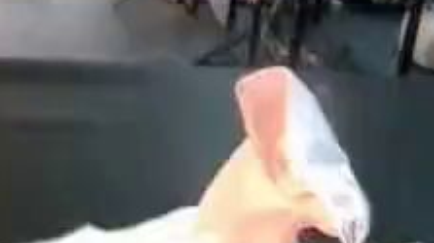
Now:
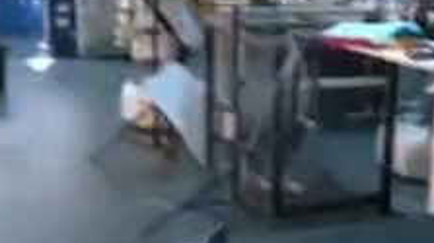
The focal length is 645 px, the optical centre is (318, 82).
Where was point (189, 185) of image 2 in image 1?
[207, 43]
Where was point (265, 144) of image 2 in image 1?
[288, 12]
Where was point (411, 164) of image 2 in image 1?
[431, 54]
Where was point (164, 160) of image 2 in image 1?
[184, 16]
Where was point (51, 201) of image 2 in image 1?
[70, 41]
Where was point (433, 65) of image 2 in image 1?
out of view
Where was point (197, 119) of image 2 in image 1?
out of view
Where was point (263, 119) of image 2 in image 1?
out of view
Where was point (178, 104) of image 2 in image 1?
out of view
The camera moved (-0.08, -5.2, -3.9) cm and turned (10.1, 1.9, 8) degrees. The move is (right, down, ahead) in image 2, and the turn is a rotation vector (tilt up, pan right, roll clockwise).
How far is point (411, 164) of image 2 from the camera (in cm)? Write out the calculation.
Match in image 1: (431, 54)
Lens distortion: small
Without the rotation = (431, 54) rotated by (-10.1, -1.9, -8) degrees = (413, 154)
Parallax in y = 154 - 164 = -10 px
Pixels from centre = 154 - 82 = 72 px
Depth = (focal length × move down - pixels from centre × move ahead) / parallax = (645 × (-5.2) - 72 × (-3.9)) / (-10) = (-3354 - (-280.8)) / (-10) = -3073.2 / (-10) = 307.3 cm
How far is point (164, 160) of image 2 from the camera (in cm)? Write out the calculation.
Match in image 1: (184, 16)
Lens distortion: small
Without the rotation = (184, 16) rotated by (-10.1, -1.9, -8) degrees = (162, 151)
Parallax in y = 151 - 160 = -9 px, too small to triangulate
Depth ≈ 357.5 cm
